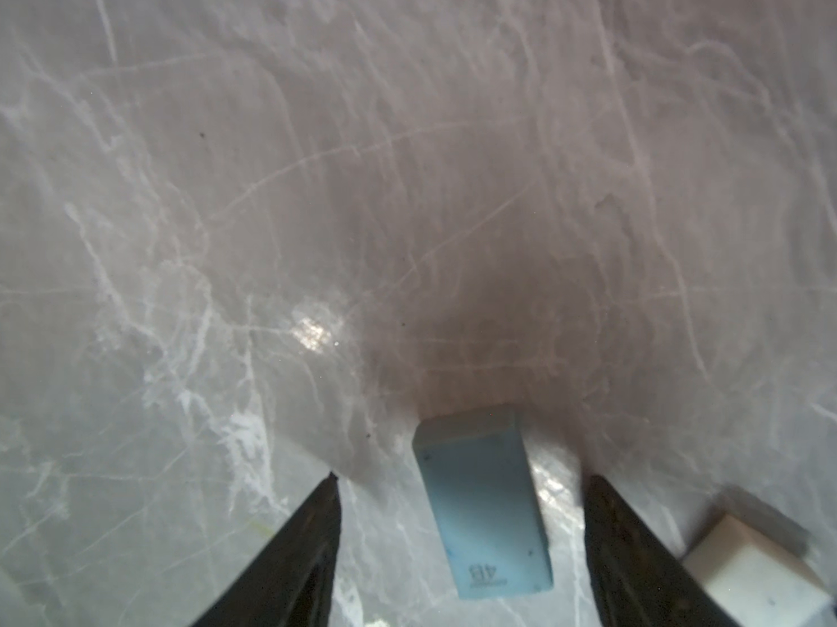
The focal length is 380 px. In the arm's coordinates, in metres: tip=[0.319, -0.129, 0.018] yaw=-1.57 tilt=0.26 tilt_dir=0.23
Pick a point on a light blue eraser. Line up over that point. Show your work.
Light blue eraser: at (484, 502)
Where the gripper would land: (465, 497)
Offset right in the picture ≈ 0.005 m
Offset up in the picture ≈ 0.003 m
Picture right, in the arm's axes = (cos(yaw), sin(yaw)) = (cos(-1.57), sin(-1.57)) = (0.001, -1.000)
Picture up, in the arm's axes = (-sin(yaw), cos(yaw)) = (1.000, 0.001)
Move = offset right × picture right + offset up × picture up = 0.005 × (0.001, -1.000) + 0.003 × (1.000, 0.001) = (0.003, -0.005) m
New position = tip + move = (0.319, -0.129) + (0.003, -0.005) = (0.322, -0.134) m
Distance to move = √(0.003² + (-0.005)²) = 0.006 m
Lined up before moving (within 0.02 m)? 0.006 < 0.02, so yes
